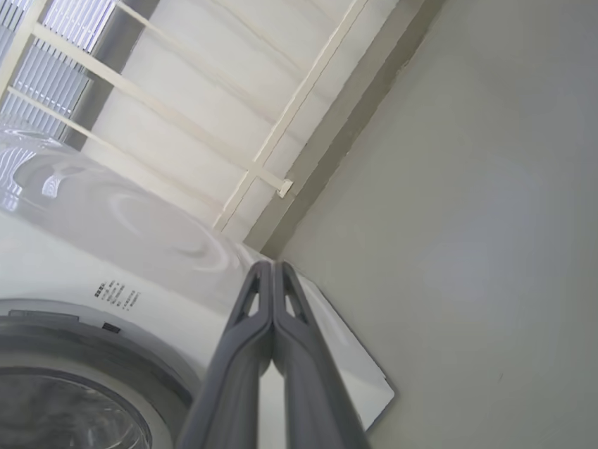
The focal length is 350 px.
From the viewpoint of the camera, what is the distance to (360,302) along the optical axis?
789 millimetres

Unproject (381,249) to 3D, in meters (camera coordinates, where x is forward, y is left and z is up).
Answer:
(0.819, -0.182, -0.055)

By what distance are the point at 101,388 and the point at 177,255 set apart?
189 millimetres

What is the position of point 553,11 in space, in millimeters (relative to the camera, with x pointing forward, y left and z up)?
(712, -500, 419)

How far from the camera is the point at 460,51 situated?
36.43 inches

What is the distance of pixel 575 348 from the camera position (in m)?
0.435

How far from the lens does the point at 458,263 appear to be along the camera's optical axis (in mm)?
627

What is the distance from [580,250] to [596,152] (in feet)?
0.493

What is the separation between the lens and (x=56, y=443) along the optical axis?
47.7cm

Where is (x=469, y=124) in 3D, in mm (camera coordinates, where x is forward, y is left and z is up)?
(768, -355, 210)

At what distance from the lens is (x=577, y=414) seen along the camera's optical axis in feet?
1.325

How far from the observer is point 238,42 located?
1071 mm

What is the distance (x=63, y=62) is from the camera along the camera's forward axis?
3.112 feet

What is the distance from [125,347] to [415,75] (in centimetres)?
104.6

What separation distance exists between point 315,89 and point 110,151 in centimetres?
73.2

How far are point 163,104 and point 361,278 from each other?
0.789 m

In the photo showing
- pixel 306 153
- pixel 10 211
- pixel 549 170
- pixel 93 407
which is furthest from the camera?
pixel 306 153

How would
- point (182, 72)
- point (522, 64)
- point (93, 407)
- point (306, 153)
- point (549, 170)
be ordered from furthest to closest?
1. point (306, 153)
2. point (182, 72)
3. point (522, 64)
4. point (549, 170)
5. point (93, 407)

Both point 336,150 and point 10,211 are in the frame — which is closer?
point 10,211

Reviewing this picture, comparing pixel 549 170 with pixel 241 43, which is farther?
pixel 241 43

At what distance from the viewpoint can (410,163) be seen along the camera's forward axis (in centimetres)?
87.8

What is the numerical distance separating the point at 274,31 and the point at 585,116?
86.5 cm

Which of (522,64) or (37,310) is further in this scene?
(522,64)
